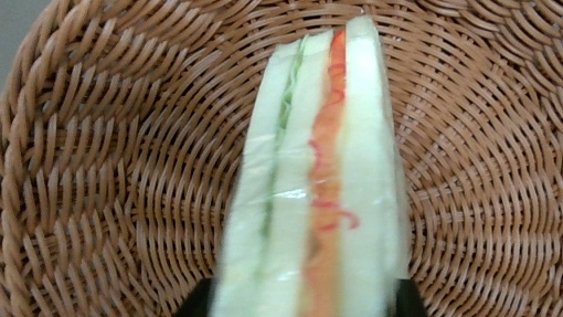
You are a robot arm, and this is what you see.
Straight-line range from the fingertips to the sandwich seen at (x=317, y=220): 4 centimetres.
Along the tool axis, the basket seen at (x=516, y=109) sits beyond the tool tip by 5 centimetres.
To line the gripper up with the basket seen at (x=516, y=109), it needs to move 9 centimetres right.
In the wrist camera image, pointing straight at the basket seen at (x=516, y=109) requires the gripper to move up.
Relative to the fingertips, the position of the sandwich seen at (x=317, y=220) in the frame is higher.
